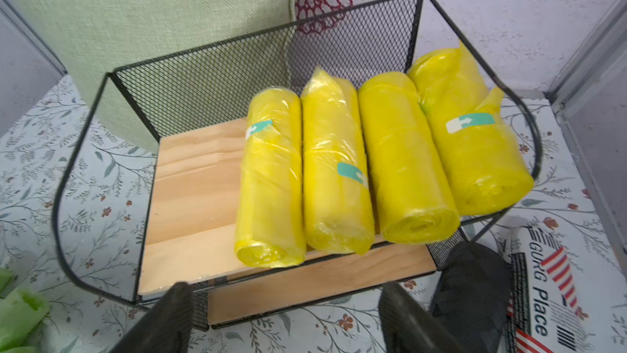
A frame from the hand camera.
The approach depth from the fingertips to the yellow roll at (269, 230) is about 0.064 m.
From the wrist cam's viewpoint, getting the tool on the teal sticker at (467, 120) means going up.
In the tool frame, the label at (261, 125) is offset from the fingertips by 0.021 m left, 0.010 m up and 0.137 m forward.
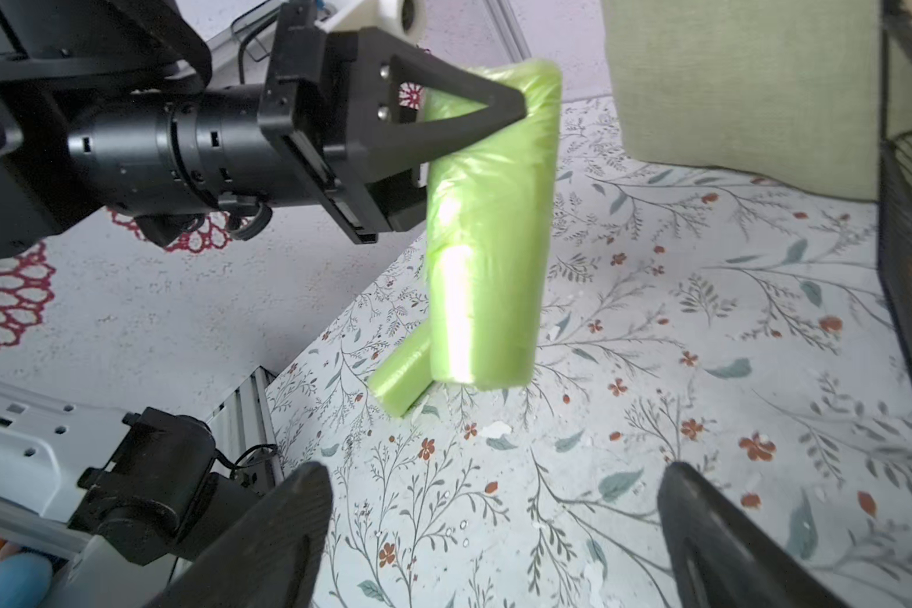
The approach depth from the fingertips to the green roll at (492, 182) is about 0.110 m.
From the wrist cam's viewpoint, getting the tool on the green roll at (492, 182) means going up.
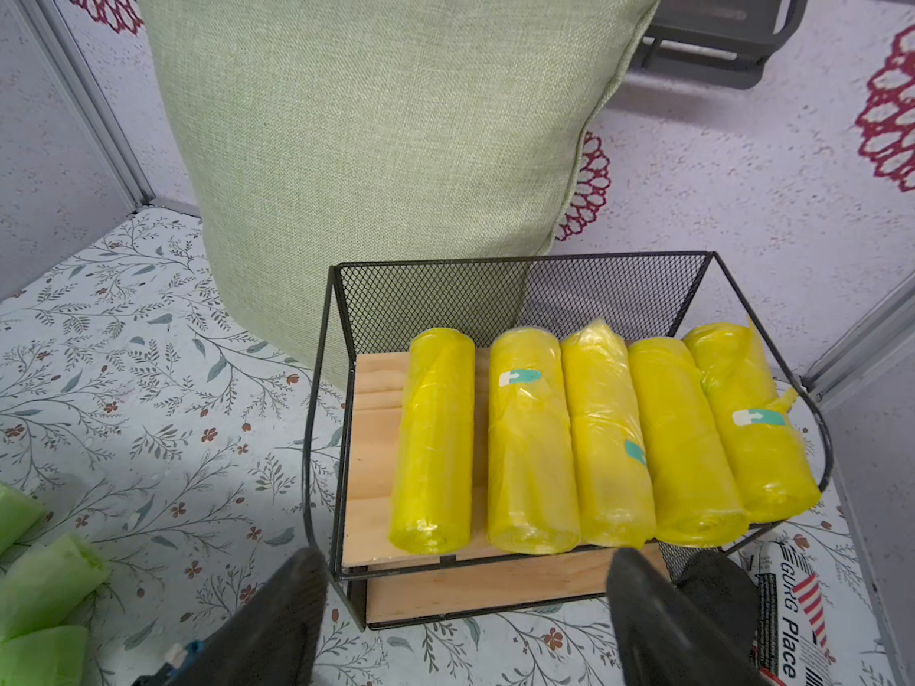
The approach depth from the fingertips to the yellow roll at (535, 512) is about 0.092 m.
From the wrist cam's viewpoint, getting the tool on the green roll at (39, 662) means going down.
